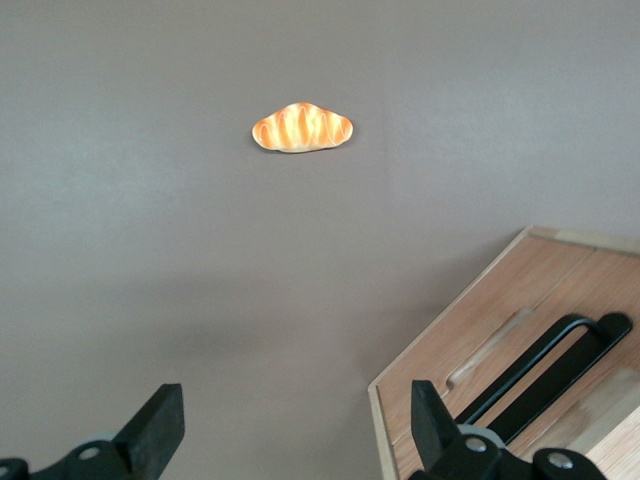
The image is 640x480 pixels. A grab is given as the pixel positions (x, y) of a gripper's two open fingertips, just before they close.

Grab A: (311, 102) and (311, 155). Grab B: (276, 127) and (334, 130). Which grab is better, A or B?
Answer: A

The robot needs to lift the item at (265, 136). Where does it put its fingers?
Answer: [[299, 98], [307, 158]]

